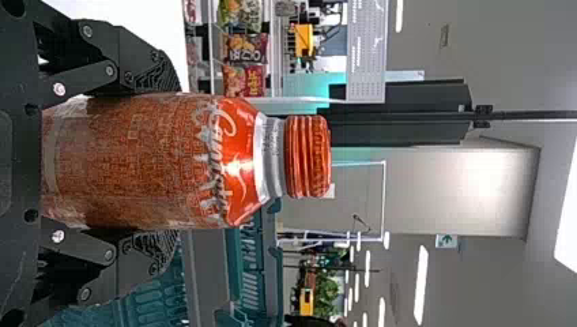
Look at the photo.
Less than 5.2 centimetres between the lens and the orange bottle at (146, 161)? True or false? False.
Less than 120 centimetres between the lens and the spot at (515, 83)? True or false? False.
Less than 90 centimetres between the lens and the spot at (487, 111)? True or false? False.
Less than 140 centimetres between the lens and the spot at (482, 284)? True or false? False.
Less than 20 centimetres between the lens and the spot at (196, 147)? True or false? True.
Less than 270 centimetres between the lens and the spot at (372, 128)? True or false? True.
